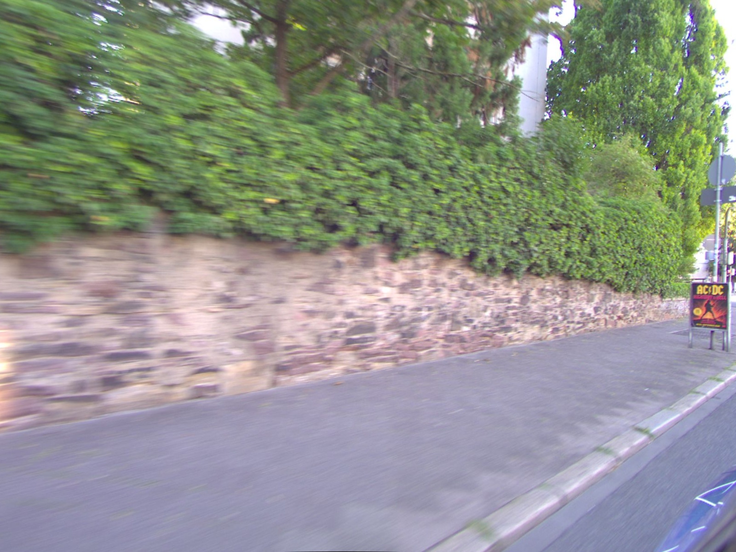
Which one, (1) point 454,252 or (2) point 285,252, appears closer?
(2) point 285,252

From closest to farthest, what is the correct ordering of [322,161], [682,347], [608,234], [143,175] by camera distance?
[143,175] < [322,161] < [682,347] < [608,234]

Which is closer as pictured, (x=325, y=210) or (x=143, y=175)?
(x=143, y=175)

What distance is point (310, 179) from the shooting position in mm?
4901

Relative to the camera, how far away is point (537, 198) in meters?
8.00

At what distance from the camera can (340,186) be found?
516 centimetres

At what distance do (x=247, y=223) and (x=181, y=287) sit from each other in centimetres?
86

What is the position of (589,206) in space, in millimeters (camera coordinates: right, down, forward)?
(4413, -1340, 9343)

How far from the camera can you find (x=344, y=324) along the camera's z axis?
562 centimetres

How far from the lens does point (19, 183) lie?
10.4ft

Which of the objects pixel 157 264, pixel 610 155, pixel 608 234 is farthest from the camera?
pixel 610 155

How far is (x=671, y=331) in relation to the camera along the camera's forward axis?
35.8 feet

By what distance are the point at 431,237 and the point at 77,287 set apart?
431 centimetres

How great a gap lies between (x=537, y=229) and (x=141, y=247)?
644cm

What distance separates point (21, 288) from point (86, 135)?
1.24 meters

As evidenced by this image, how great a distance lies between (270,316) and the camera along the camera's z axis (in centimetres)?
492

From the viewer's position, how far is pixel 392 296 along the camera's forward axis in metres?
6.19

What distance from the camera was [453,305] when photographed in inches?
280

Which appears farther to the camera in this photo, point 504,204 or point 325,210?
point 504,204

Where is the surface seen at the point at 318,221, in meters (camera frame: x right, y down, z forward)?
(-0.57, -0.60, 5.17)

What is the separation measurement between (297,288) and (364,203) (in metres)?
1.25

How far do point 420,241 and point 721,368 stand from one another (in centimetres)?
516

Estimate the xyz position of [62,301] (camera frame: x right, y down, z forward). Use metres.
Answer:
(-2.47, 0.20, 3.57)
